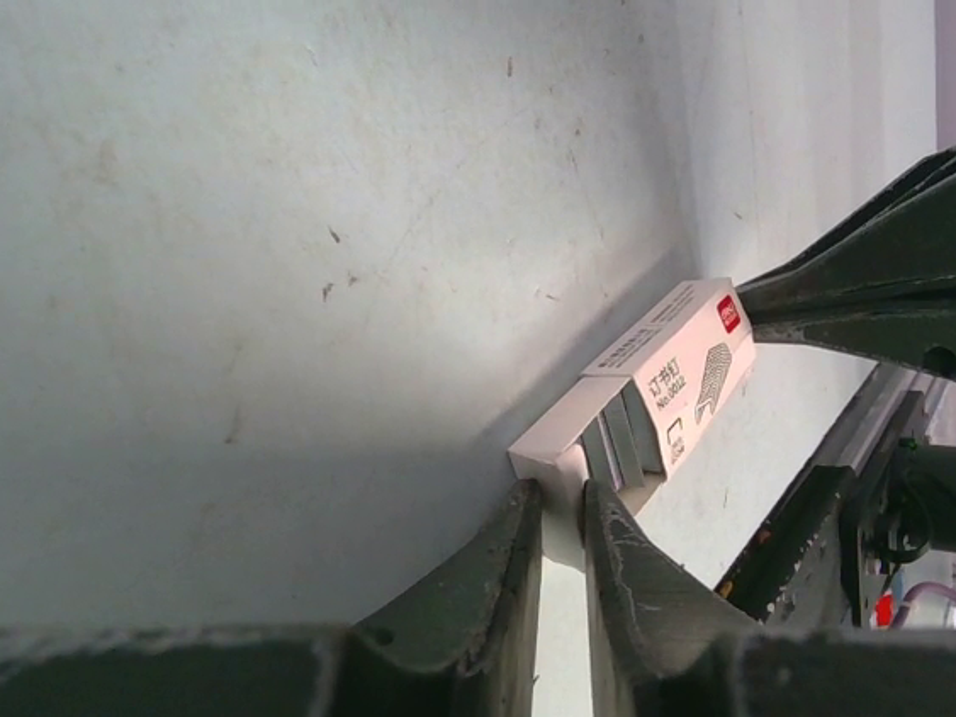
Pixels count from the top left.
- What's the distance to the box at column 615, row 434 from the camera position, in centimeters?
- Relative to the camera, the box at column 615, row 434 sits at a depth of 15.7 centimeters.
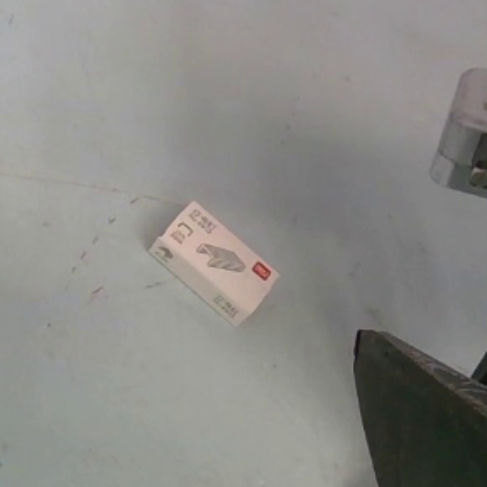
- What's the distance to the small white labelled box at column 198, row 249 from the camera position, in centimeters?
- Relative to the camera, the small white labelled box at column 198, row 249 sits at a depth of 33.1 centimeters.
